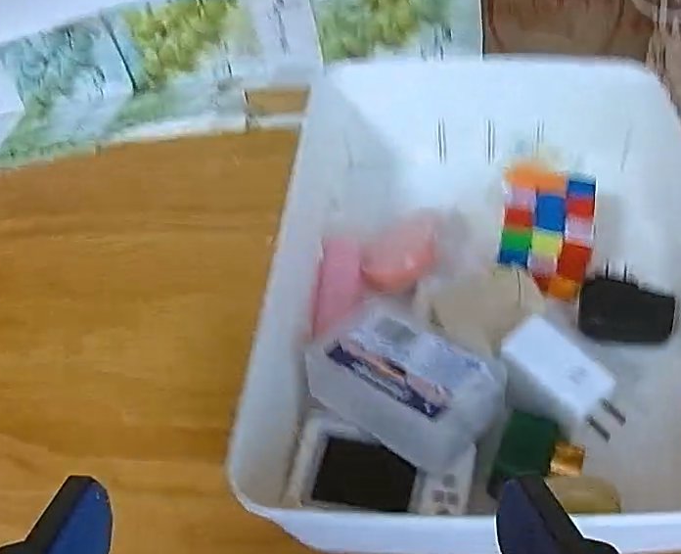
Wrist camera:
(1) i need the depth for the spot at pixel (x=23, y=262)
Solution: Approx. 47.4 cm.
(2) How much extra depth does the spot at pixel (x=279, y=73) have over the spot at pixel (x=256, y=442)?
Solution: Approx. 33.3 cm.
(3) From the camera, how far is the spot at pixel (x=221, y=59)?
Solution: Approx. 59.0 cm.
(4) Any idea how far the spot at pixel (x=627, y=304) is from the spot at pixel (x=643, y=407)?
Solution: Approx. 6.2 cm.
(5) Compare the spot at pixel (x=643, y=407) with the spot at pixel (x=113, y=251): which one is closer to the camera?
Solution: The spot at pixel (x=643, y=407).
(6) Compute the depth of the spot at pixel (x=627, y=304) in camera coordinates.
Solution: Approx. 33.6 cm.
